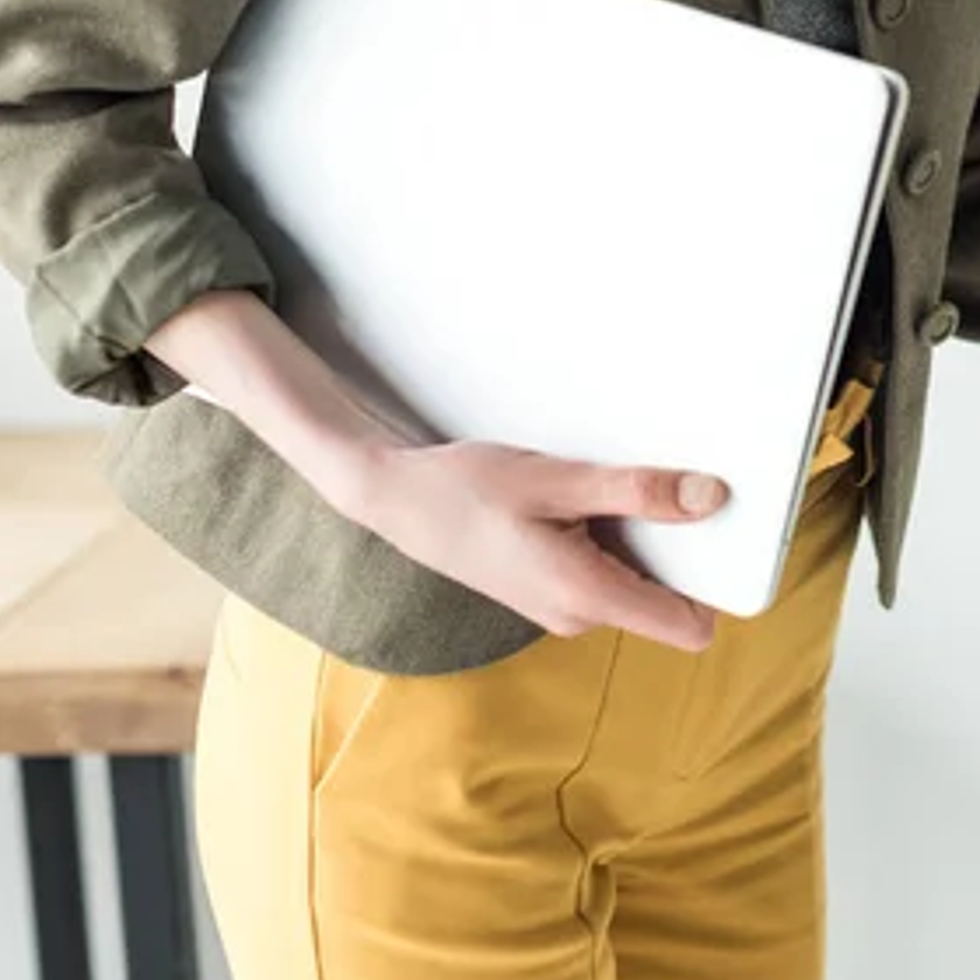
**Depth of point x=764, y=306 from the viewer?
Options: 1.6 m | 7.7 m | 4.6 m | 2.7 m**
1.6 m

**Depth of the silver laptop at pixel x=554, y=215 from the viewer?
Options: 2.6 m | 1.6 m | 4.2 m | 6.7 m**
1.6 m

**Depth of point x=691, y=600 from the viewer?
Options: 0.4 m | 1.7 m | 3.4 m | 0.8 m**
1.7 m

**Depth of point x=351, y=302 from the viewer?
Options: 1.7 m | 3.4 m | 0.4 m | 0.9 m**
1.7 m

